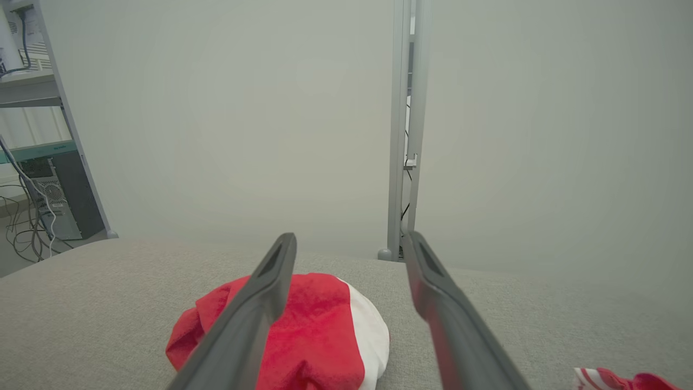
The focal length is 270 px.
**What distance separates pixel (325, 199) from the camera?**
70.7 cm

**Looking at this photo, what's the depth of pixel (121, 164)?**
79.1 cm

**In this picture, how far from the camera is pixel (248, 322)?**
6.8 cm

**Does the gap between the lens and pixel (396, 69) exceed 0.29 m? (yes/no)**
yes

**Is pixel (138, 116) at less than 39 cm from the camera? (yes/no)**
no

